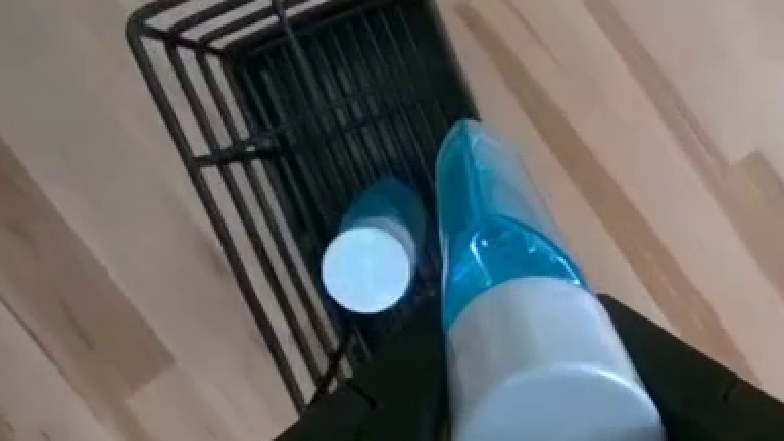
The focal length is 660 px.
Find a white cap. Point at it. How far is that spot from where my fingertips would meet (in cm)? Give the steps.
Where the fingertips would meet: at (528, 318), depth ≈ 10.9 cm
White cap: at (558, 431), depth ≈ 6.8 cm
Forward = object depth − fingertip depth = 6.8 − 10.9 = -4.1 cm
Right of the fingertips ≈ -0.1 cm
Down from the fingertips ≈ 0.5 cm
Distance = √(forward² + right² + down²) = √((-4.1)² + (-0.1)² + 0.5²) = 4.1 cm
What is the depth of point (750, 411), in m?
0.066
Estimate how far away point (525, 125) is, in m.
0.260
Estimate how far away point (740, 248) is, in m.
0.267
